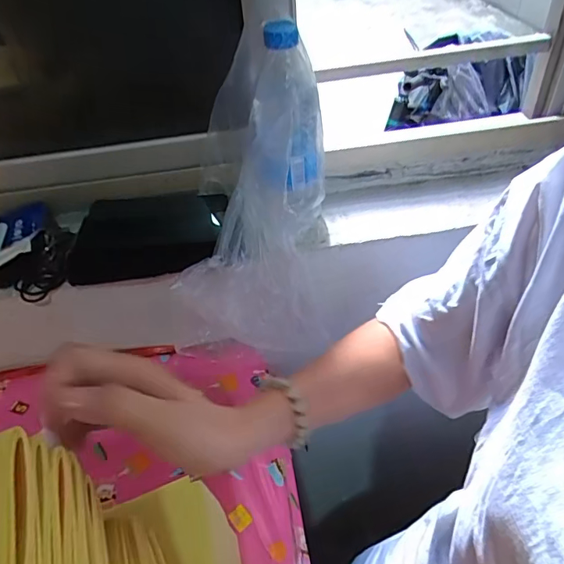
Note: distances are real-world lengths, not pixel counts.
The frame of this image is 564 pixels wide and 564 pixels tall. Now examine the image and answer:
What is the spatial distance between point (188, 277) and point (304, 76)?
8.83 inches

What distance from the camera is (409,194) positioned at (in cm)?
58.8

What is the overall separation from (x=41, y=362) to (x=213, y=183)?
0.332 m

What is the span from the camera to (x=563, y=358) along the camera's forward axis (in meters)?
0.240

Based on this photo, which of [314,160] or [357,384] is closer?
[357,384]

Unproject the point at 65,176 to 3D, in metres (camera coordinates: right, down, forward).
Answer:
(-0.262, -0.128, 0.560)

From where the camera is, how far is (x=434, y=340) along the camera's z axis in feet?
1.259

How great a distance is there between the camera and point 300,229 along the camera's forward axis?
0.538m

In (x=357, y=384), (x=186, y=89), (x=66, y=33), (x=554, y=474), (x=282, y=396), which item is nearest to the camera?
(x=554, y=474)

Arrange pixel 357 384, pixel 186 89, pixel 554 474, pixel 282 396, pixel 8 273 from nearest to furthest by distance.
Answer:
1. pixel 554 474
2. pixel 282 396
3. pixel 357 384
4. pixel 8 273
5. pixel 186 89

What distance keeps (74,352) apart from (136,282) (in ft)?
0.871

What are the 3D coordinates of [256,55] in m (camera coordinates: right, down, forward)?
(-0.025, -0.226, 0.461)

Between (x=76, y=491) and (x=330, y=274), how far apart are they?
0.370 metres

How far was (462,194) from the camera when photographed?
22.71 inches

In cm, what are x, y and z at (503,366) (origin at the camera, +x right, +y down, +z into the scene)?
(14.7, 5.6, 30.9)

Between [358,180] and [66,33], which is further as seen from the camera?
[358,180]

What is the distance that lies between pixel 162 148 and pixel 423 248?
0.333 metres

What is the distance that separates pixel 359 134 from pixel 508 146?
0.747m

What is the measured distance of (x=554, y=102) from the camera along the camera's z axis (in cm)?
62.5

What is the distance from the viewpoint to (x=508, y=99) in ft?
4.505

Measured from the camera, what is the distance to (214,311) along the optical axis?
516 millimetres

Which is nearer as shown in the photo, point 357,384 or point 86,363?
point 86,363

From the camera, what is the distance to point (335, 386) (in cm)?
36.3
